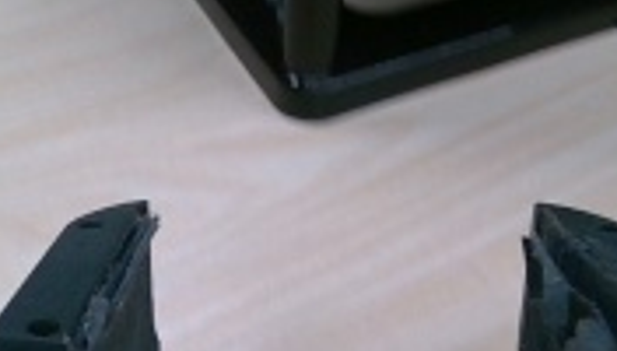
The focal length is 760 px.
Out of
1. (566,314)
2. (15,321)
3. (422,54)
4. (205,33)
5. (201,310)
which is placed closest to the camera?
(15,321)

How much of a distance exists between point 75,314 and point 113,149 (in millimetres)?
155

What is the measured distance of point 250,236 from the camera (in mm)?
200

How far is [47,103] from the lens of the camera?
0.780 ft

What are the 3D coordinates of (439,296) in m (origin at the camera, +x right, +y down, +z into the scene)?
(0.032, 0.030, 0.188)

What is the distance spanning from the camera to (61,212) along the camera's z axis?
205 millimetres

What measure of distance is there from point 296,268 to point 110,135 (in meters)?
0.075

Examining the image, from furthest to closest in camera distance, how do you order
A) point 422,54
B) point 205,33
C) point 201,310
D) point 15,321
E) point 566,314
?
point 205,33
point 422,54
point 201,310
point 566,314
point 15,321

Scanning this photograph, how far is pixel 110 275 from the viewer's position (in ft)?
0.273

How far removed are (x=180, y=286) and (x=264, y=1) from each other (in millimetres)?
114

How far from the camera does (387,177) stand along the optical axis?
219 mm

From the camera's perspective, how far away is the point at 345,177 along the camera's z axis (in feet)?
0.716

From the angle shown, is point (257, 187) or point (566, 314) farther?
point (257, 187)

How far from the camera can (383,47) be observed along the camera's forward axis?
243 mm

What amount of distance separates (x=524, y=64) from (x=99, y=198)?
0.480 feet

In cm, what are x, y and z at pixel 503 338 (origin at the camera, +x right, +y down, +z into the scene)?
(4.6, 3.9, 18.0)

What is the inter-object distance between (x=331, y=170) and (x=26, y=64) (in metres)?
0.112

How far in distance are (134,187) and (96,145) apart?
0.022 meters

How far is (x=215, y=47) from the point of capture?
26.2 centimetres

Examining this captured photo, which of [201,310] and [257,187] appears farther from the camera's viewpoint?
[257,187]

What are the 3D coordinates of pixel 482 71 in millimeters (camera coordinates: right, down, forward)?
(57, -34, 256)

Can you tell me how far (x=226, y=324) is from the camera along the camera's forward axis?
7.10 inches
